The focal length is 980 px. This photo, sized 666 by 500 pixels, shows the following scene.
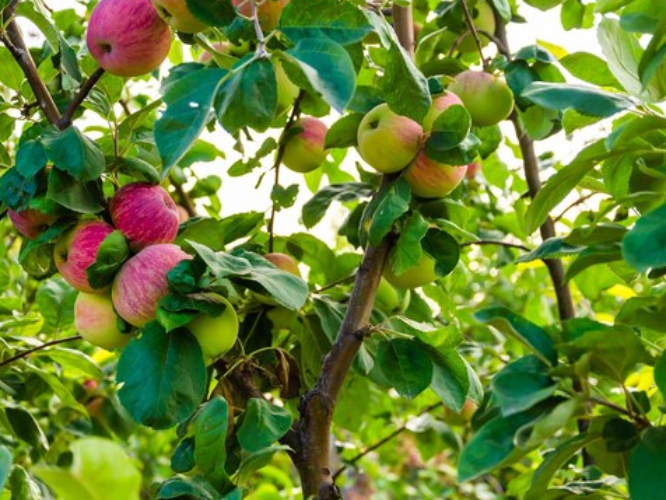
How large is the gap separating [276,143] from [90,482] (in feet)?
3.02

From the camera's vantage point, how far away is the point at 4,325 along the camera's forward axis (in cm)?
143

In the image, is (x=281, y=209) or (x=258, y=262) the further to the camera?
(x=281, y=209)

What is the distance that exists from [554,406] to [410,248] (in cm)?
36

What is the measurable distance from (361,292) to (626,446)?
15.7 inches

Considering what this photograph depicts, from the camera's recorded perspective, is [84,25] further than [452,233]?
Yes

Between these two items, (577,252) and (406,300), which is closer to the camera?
(577,252)

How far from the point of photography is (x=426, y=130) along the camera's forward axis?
3.78 feet

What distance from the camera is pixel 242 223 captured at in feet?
4.21

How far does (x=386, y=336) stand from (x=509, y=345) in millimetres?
700

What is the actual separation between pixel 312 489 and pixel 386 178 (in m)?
0.38

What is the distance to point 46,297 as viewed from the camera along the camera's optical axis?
1.56 meters

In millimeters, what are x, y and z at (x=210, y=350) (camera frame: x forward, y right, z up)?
(964, -121, -99)

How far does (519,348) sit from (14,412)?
36.6 inches

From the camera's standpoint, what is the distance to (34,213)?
3.42 ft

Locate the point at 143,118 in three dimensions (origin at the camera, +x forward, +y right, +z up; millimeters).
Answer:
(1152, -223, 155)

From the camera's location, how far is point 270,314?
1260mm

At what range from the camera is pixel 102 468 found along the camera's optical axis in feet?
1.51

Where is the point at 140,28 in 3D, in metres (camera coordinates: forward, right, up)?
(1.05, -0.21, 0.24)

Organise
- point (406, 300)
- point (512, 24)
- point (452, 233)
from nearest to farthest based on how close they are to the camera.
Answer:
1. point (452, 233)
2. point (406, 300)
3. point (512, 24)

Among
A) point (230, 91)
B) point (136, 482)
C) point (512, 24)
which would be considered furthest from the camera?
point (512, 24)

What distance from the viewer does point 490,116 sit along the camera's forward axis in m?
1.26

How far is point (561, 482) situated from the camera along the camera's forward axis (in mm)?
1670
